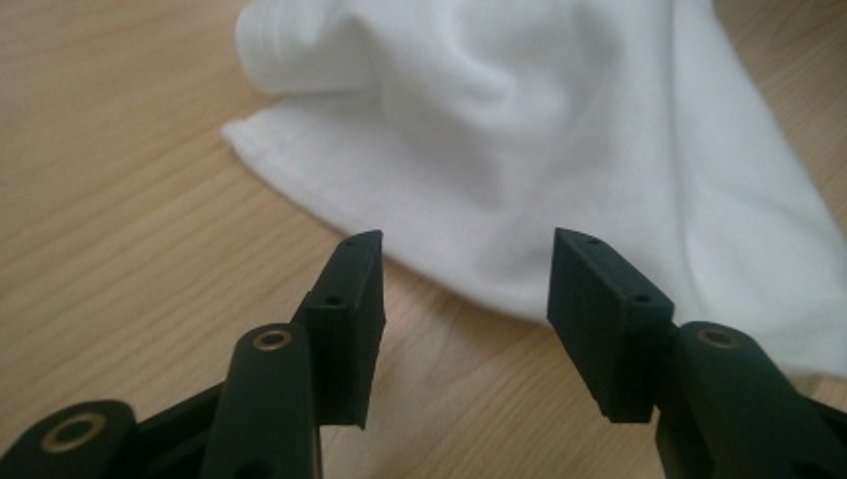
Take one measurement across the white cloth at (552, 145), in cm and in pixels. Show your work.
Real size ≈ 22.3 cm
Endpoints: (261, 88), (819, 199)
Apparent size = √((819 - 261)² + (199 - 88)²) = 569 px
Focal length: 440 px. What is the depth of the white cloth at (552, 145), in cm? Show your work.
Depth = focal length · real size / apparent size = 440 · 22.3 / 569 = 17.2 cm
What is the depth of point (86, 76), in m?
0.186
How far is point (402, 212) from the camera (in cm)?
15.3
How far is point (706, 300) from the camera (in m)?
0.130
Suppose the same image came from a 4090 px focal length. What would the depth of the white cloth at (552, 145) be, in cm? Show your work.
Depth = focal length · real size / apparent size = 4090 · 22.3 / 569 = 160.3 cm
